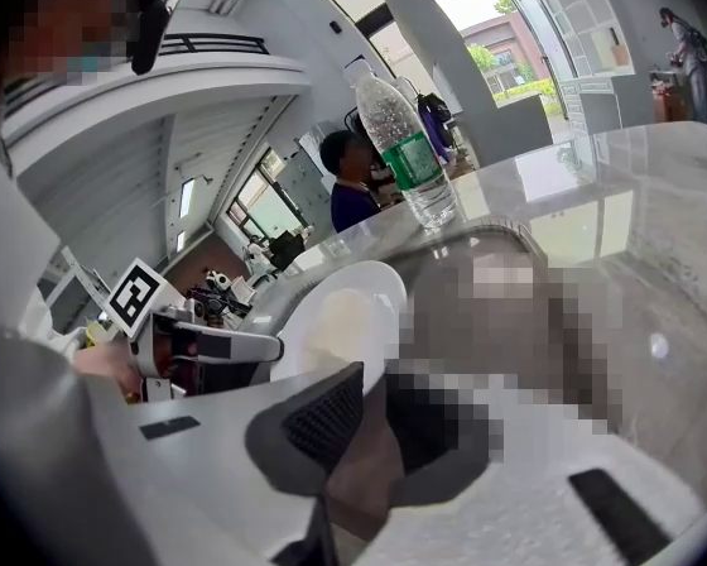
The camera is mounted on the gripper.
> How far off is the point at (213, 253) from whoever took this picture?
183.6 in.
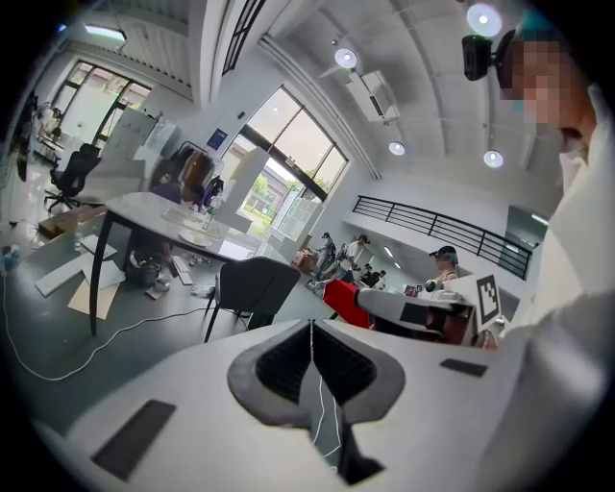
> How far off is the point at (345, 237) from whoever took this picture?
237.8 in.
